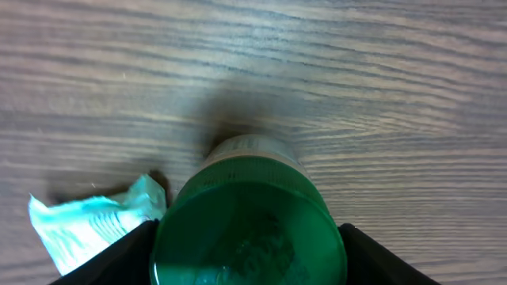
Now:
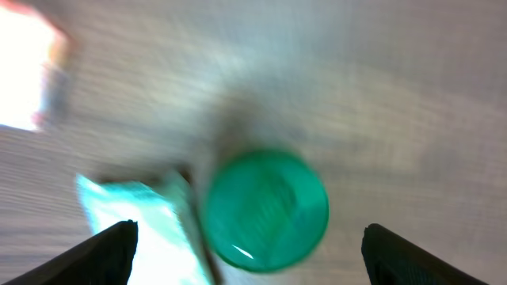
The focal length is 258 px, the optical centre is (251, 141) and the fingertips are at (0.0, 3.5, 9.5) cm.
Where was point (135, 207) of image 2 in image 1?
[95, 226]
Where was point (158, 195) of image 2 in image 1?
[123, 209]
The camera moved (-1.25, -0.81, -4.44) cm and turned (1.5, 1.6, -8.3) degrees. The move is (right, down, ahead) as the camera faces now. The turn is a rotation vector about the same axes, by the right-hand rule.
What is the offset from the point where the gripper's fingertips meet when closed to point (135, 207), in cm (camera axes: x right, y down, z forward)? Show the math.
Same point in image 1: (95, 226)
Lens distortion: small
Without the rotation = (95, 226) rotated by (-1.5, -1.6, 8.3) degrees = (72, 211)
Shift in x = 72 − 135 = -63 px
Pixels from centre = 72 − 251 = -179 px
Depth = (focal length × move right − pixels from centre × move ahead) / shift = (258 × (-1.25) − (-179) × (-4.44)) / (-63) = (-322.5 − 794.76) / (-63) = -1117.26 / (-63) = 17.7 cm
Right of the camera = (x − centre x) × depth / focal length = (135 − 251) × 17.7 / 258 = -8.0 cm
Down from the camera = (y − centre y) × depth / focal length = (207 − 141) × 17.7 / 258 = 4.5 cm
From the fingertips = (right, down, depth) − fingertips = (-8.0, 4.5, 17.7) − (0.0, 3.5, 9.5) = (-8.0, 1.0, 8.2) cm
If I closed now, would that point be between the fingertips? no
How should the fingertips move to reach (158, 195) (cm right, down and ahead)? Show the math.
Same point in image 1: (123, 209)
Lens distortion: small
Without the rotation = (123, 209) rotated by (-1.5, -1.6, 8.3) degrees = (104, 197)
Shift in x = 104 − 158 = -54 px
Pixels from centre = 104 − 251 = -147 px
Depth = (focal length × move right − pixels from centre × move ahead) / shift = (258 × (-1.25) − (-147) × (-4.44)) / (-54) = (-322.5 − 652.68) / (-54) = -975.18 / (-54) = 18.1 cm
Right of the camera = (x − centre x) × depth / focal length = (158 − 251) × 18.1 / 258 = -6.5 cm
Down from the camera = (y − centre y) × depth / focal length = (195 − 141) × 18.1 / 258 = 3.8 cm
From the fingertips = (right, down, depth) − fingertips = (-6.5, 3.8, 18.1) − (0.0, 3.5, 9.5) = (-6.5, 0.3, 8.6) cm
If I closed now, would that point be between the fingertips? no
